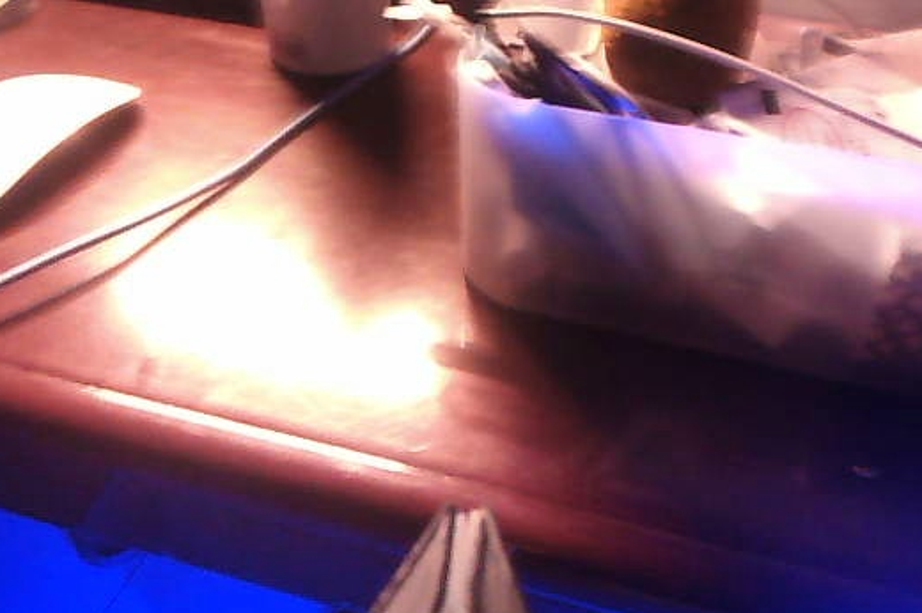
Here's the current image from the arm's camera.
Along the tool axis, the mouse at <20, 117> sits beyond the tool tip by 253 mm.
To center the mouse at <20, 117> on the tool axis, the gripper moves 218 mm left and 58 mm down.
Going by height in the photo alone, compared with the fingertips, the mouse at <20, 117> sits higher.
